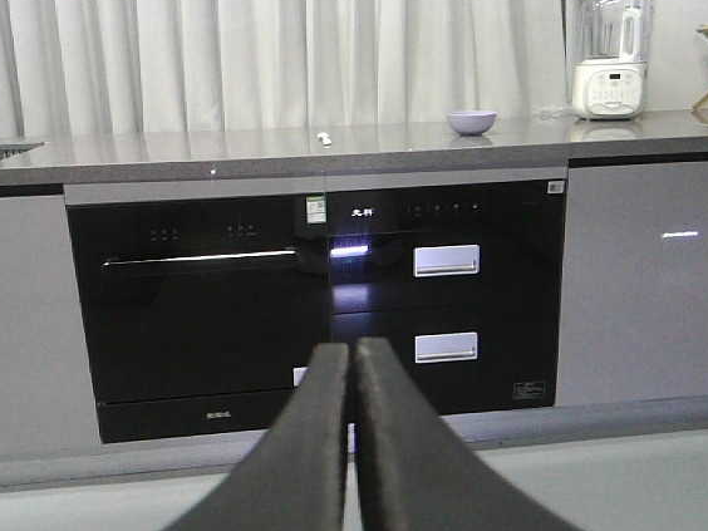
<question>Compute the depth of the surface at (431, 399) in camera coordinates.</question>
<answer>I'd estimate 5 ft.</answer>
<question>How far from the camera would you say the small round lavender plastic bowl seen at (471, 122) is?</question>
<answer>Maybe 5 ft.</answer>
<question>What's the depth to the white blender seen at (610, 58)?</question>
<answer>I'd say 6 ft.</answer>
